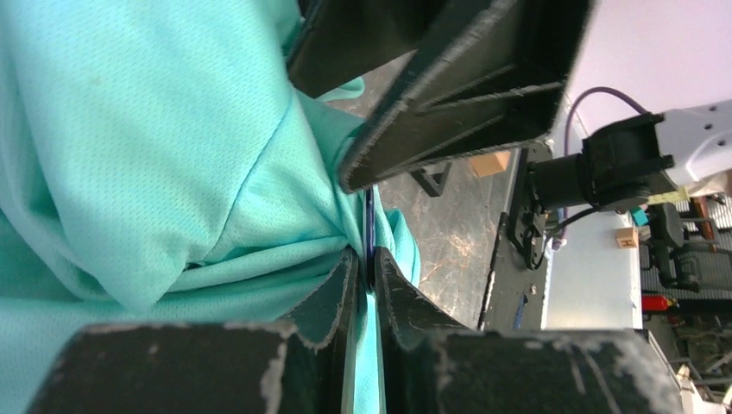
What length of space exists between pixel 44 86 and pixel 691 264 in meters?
3.840

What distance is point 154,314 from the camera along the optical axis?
0.122 meters

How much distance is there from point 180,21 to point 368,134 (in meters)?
0.061

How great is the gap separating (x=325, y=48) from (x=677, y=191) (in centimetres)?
39.3

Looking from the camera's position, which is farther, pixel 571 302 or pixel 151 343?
pixel 571 302

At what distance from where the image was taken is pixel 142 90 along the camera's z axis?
101mm

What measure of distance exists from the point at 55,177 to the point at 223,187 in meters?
0.040

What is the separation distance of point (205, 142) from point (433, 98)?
71 mm

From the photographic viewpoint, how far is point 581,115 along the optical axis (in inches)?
27.99

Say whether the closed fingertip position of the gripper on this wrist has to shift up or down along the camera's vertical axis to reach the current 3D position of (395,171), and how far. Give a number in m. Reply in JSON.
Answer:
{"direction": "up", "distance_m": 0.032}

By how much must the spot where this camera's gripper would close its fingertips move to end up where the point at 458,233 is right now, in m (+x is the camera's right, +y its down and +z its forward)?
(0.083, 0.005, 0.200)

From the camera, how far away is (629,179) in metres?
0.369

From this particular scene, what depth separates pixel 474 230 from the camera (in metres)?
0.370

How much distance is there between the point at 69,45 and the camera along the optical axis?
91mm

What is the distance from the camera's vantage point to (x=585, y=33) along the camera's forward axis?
107mm

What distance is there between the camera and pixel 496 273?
385 mm

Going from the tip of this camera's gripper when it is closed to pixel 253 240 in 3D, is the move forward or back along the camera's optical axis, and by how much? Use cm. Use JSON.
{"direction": "back", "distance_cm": 2.6}

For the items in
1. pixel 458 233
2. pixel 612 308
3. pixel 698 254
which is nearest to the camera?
pixel 458 233

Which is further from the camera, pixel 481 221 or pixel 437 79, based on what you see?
pixel 481 221

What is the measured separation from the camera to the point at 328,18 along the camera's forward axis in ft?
0.496

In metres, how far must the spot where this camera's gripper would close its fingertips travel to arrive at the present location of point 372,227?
0.016

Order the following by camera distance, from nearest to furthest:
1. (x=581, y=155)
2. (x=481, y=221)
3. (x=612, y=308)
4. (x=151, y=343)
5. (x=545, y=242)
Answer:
(x=151, y=343)
(x=481, y=221)
(x=581, y=155)
(x=545, y=242)
(x=612, y=308)

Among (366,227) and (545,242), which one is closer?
(366,227)

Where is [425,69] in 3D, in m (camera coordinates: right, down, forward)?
(0.016, -0.040, 0.107)

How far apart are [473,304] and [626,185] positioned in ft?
0.672

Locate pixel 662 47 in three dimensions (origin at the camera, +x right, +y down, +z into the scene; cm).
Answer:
(45.0, -24.9, 57.3)

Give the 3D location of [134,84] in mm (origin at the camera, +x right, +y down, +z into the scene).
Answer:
(-64, -33, 99)
